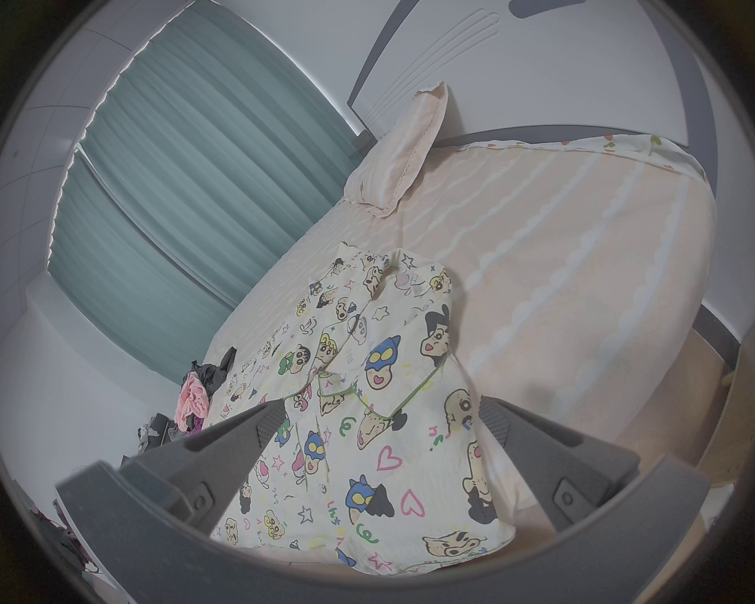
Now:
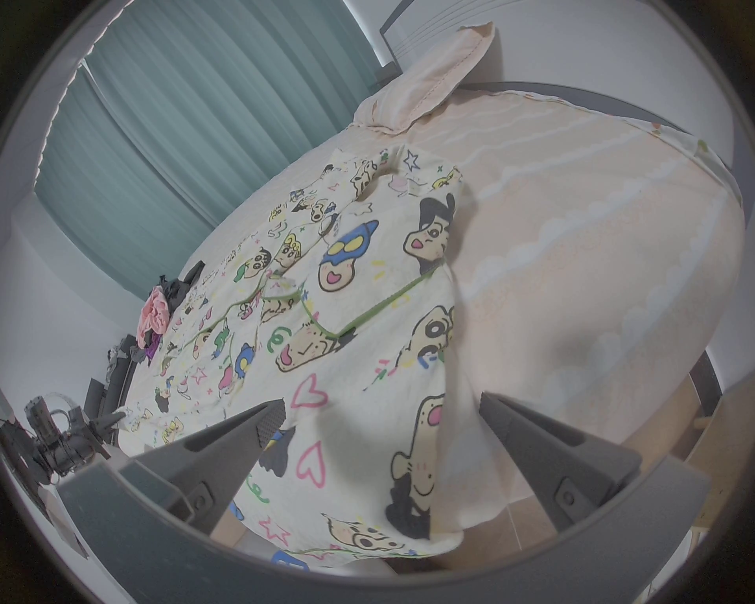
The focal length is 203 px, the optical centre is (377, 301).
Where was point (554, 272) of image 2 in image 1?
[524, 347]
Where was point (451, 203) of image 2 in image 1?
[446, 311]
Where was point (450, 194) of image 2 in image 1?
[444, 304]
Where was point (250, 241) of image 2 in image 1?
[283, 334]
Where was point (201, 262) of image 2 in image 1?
[232, 348]
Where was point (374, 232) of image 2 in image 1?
[399, 344]
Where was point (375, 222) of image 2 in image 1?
[398, 337]
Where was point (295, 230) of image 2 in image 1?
[327, 329]
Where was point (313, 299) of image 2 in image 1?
[367, 395]
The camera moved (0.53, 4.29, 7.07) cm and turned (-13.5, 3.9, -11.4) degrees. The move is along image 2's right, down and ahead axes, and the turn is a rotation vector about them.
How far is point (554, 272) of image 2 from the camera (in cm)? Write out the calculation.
Match in image 1: (524, 347)
Lens distortion: too large to triangulate
Estimated depth ≈ 9.6 cm
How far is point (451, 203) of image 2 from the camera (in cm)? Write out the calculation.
Match in image 1: (446, 311)
Lens distortion: too large to triangulate
Estimated depth ≈ 12.4 cm
